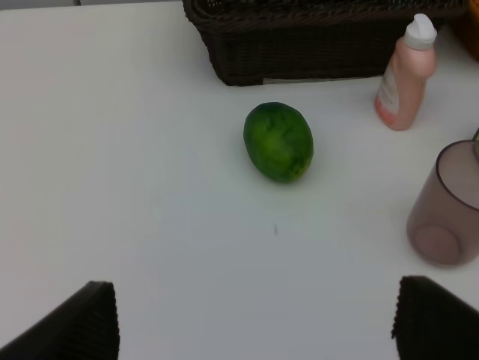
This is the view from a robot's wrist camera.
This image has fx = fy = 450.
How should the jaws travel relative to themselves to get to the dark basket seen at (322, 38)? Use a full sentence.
Using the gripper's own axes, the move from the fingertips to the dark basket is 3.2 inches right, 1.0 inches up and 15.6 inches forward.

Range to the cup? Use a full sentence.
The distance from the camera to the cup is 13.3 inches.

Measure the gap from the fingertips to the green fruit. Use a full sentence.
The gap between the jaw tips and the green fruit is about 12.0 inches.

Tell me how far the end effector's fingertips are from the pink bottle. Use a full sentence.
The distance from the fingertips to the pink bottle is 14.8 inches.

